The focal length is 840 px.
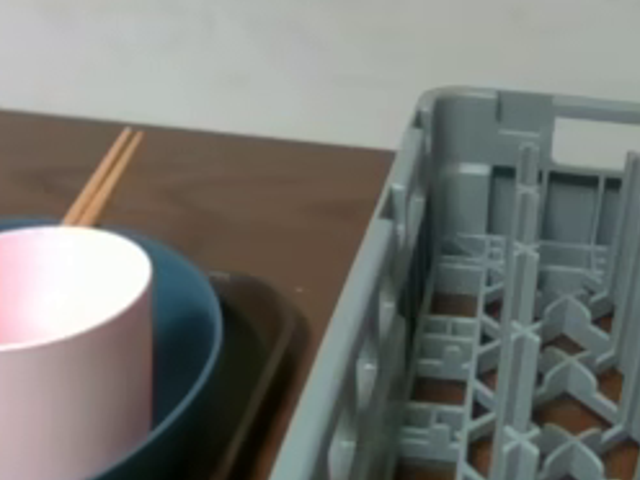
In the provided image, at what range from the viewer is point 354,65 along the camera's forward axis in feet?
1.936

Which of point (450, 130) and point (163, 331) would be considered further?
point (450, 130)

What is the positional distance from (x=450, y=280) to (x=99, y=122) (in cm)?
33.9

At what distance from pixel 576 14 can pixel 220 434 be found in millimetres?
352

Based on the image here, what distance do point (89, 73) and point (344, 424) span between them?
46.8 cm

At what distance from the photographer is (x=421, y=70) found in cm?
57.8

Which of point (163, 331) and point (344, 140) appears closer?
point (163, 331)

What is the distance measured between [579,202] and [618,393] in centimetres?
11.3

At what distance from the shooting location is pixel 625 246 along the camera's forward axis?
16.24 inches

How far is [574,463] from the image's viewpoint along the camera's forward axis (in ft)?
1.000

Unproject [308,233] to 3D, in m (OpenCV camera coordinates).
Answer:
(-0.005, -0.004, 0.511)

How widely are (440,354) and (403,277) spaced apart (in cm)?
7.0

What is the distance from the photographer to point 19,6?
2.094 ft

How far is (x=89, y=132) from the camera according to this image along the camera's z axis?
0.646 metres

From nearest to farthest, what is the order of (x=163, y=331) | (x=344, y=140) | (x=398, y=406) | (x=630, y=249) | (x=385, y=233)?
(x=385, y=233)
(x=398, y=406)
(x=163, y=331)
(x=630, y=249)
(x=344, y=140)

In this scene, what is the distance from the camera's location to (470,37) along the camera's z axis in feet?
1.830

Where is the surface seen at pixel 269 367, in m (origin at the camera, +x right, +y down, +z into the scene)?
(-0.021, 0.059, 0.394)

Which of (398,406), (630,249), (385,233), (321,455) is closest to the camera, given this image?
(321,455)

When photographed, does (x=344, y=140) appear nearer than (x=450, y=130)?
No

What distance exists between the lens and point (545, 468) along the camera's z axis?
0.302m

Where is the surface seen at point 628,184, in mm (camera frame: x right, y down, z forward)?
(156, -29, 408)

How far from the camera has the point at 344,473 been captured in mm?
242

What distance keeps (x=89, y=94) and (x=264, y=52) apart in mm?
139
